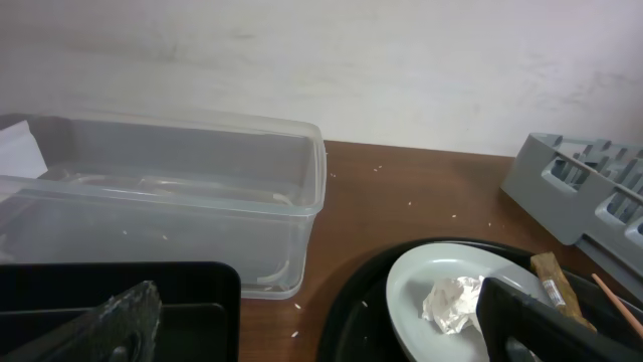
Of point [230, 315] and the tub at [160, 201], which one is farther from the camera? point [230, 315]
Distance of the tub at [160, 201] relative to point [530, 105], in cm? Digits only. 70.2
Judging by depth only, is point [305, 33] nearer to the viewer than point [122, 287]? True or false? False.
How far away from the viewer does point [495, 128] sit, in cm? Digits only. 67.1
From the viewpoint of this shot, is point [530, 105] under 39 cm away? True or false? False.
